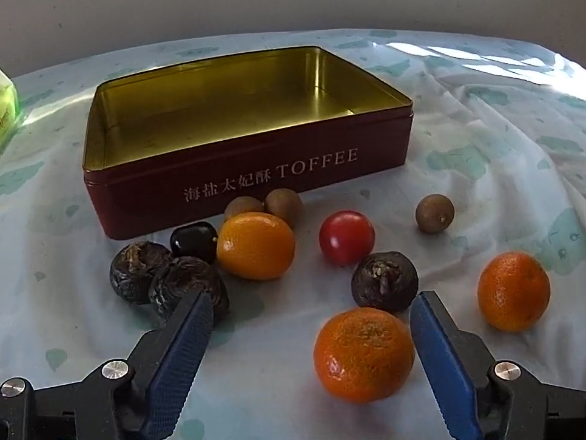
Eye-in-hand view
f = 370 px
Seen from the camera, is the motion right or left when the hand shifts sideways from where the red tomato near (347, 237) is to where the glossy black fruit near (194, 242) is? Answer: left
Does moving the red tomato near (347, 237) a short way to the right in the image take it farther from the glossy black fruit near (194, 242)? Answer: yes
